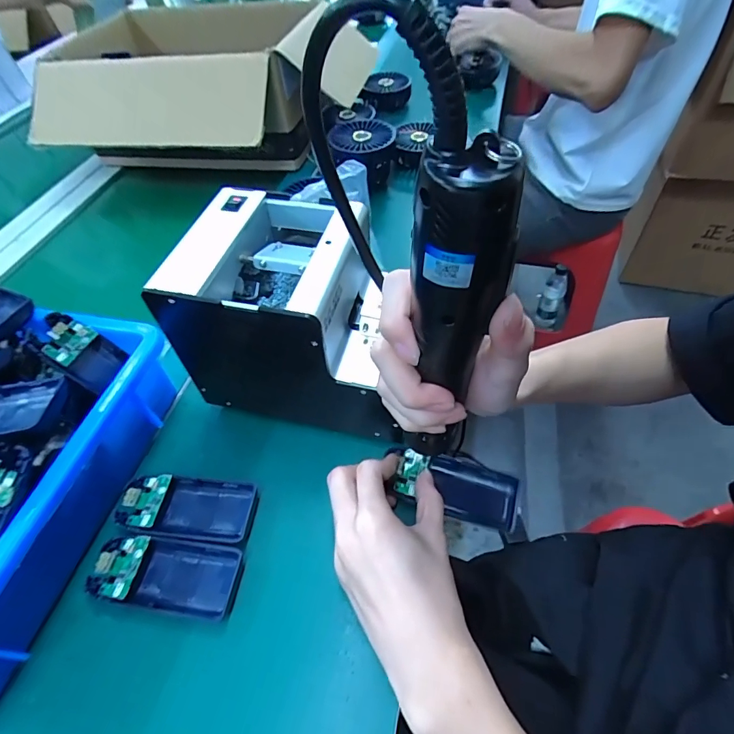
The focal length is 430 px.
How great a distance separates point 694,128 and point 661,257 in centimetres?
45.2

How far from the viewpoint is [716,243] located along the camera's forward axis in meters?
1.327

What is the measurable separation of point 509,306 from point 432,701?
20.7cm

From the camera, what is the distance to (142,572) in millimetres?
310

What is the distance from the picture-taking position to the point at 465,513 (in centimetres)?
32.1

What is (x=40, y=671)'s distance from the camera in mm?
281

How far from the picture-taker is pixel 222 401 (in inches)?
15.10

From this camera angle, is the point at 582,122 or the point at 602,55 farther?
the point at 582,122

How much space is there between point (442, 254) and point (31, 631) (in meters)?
0.360

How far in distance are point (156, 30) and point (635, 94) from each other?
0.813m

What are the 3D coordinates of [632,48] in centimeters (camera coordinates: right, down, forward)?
(35.2, -42.2, 57.4)

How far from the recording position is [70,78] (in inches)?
23.75

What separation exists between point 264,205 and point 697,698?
0.477 metres

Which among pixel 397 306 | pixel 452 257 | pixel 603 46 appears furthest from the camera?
pixel 603 46

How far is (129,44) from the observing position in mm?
772

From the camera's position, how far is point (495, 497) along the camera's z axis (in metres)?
0.327

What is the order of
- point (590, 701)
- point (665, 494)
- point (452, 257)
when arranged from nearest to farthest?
point (452, 257)
point (590, 701)
point (665, 494)

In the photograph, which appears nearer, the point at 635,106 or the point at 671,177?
the point at 635,106

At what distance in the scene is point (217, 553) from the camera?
12.23 inches

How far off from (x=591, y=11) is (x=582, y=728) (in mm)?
1041

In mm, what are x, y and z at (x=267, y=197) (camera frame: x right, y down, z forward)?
(-79, -135, 345)

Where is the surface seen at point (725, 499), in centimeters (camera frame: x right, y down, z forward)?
(86.8, 31.9, 104.8)

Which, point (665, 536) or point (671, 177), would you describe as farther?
point (671, 177)
